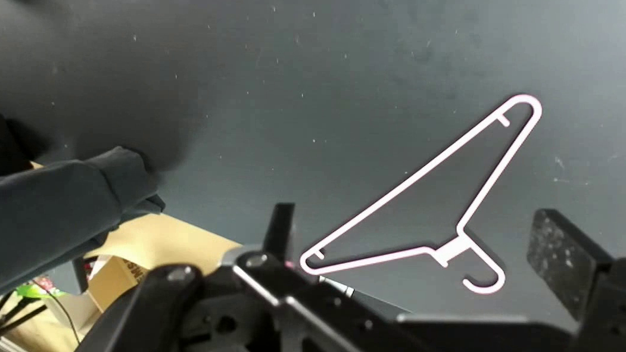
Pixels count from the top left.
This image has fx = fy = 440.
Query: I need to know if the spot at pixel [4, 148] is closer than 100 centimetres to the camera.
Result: yes
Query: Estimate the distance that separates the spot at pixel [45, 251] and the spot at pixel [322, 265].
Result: 34.4 centimetres
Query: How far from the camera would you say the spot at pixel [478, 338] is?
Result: 9.0 centimetres
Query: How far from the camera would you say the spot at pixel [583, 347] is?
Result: 7.5 centimetres
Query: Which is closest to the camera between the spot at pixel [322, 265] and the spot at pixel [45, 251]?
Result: the spot at pixel [45, 251]
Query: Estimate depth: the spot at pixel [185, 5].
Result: 51.3 centimetres
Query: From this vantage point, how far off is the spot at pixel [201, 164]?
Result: 61.7 centimetres
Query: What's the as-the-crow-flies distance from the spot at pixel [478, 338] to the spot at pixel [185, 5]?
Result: 51.6 centimetres
